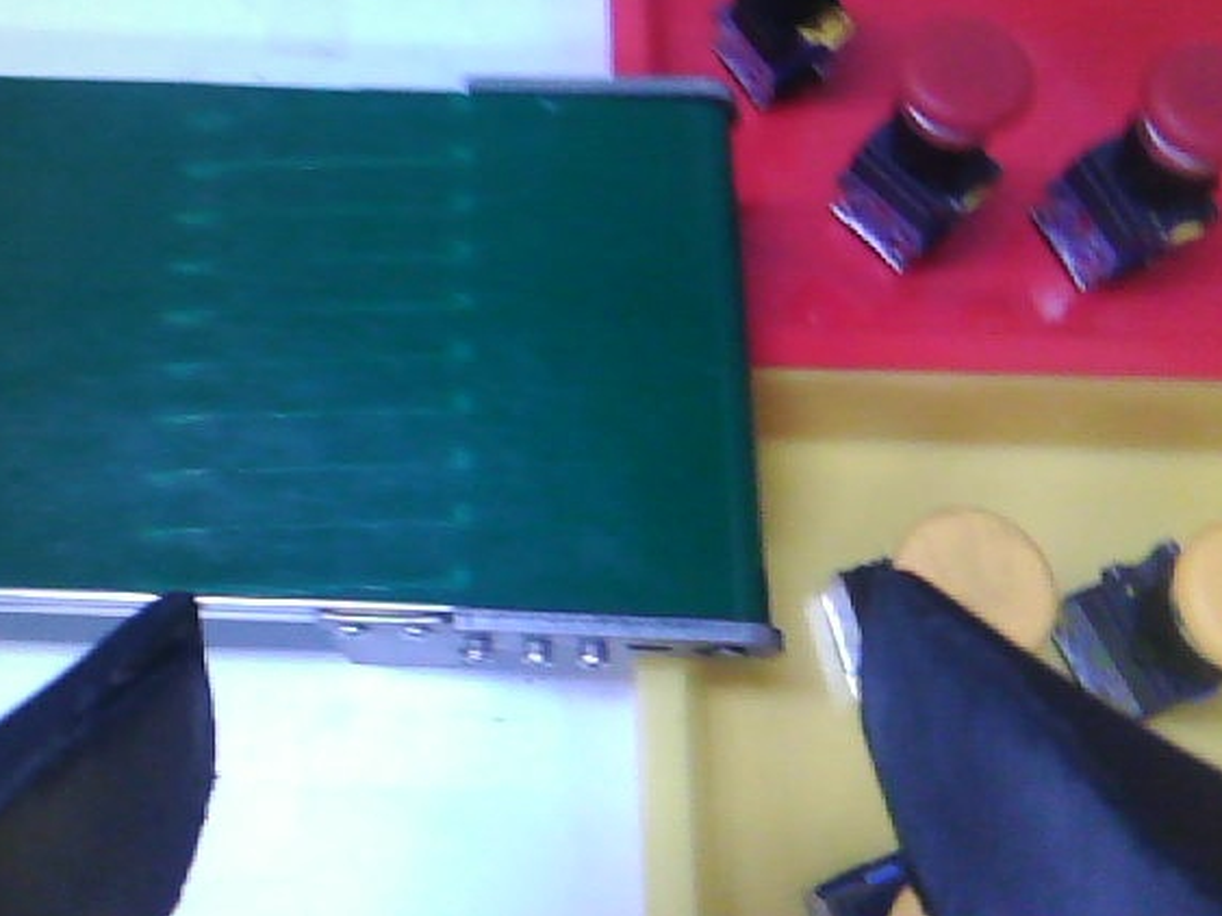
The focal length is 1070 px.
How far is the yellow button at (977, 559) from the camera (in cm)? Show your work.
Physical span ≈ 3.7 cm
Edge pixels: (921, 523), (1056, 610)
Span in pixels = sqrt((1056 - 921)^2 + (610 - 523)^2) = 161 px
Depth = focal length * physical span / span in pixels = 1070 * 3.7 / 161 = 24.6 cm
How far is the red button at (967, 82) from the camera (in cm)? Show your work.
Physical span ≈ 3.6 cm
Edge pixels: (918, 32), (1005, 120)
Span in pixels = sqrt((1005 - 918)^2 + (120 - 32)^2) = 124 px
Depth = focal length * physical span / span in pixels = 1070 * 3.6 / 124 = 31.1 cm
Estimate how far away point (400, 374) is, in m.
0.280
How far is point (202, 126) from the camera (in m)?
0.306
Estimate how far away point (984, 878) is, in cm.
9.0
